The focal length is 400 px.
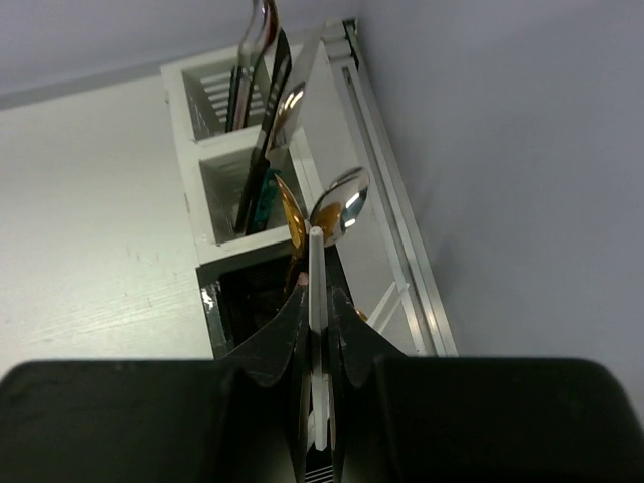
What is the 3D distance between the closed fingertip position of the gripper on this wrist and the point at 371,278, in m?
0.29

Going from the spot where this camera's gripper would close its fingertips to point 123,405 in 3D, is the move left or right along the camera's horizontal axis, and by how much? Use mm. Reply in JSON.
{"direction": "left", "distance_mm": 16}

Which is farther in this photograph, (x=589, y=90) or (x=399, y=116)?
(x=399, y=116)

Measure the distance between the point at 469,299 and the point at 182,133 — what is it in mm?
308

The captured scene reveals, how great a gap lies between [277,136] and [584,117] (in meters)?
0.20

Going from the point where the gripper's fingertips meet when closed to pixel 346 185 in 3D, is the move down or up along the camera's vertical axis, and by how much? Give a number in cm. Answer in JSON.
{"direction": "up", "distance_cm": 5.8}

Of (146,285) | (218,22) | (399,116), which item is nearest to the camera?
(146,285)

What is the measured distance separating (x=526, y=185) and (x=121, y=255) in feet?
1.32

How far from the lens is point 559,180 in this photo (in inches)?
9.17

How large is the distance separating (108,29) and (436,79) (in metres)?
0.39

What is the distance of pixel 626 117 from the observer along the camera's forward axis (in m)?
0.18

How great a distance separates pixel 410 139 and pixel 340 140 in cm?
8.1

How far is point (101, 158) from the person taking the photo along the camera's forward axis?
47.0cm

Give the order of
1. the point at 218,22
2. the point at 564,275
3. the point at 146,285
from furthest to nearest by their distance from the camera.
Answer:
the point at 218,22, the point at 146,285, the point at 564,275

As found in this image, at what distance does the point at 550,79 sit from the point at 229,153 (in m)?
0.23

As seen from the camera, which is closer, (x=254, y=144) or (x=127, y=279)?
(x=254, y=144)

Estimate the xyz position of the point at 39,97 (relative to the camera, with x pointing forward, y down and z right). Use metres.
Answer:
(0.502, -0.183, -0.358)

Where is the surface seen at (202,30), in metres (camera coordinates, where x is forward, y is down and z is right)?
(0.497, -0.264, -0.146)

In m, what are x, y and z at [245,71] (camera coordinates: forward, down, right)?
(0.351, -0.149, -0.065)

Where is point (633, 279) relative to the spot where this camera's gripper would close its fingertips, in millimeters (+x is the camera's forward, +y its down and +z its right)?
(48, -1, 158)

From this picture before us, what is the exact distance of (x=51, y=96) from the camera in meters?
0.50

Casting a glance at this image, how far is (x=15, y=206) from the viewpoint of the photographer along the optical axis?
45.4 cm

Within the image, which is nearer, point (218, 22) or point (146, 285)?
point (146, 285)

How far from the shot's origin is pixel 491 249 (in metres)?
0.33

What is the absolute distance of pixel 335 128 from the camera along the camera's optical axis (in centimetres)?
47.6

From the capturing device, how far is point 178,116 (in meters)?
0.33

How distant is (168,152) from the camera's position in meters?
0.47
